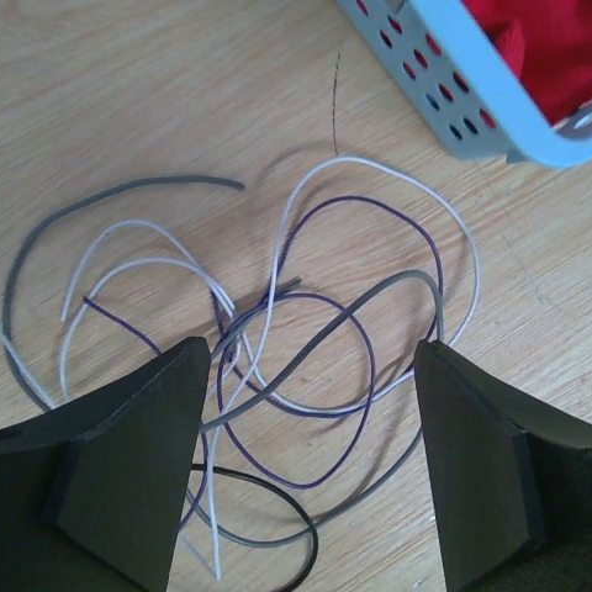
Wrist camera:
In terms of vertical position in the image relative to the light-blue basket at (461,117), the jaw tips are further down.
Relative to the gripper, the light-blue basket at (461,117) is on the right.
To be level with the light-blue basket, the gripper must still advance 3 inches.
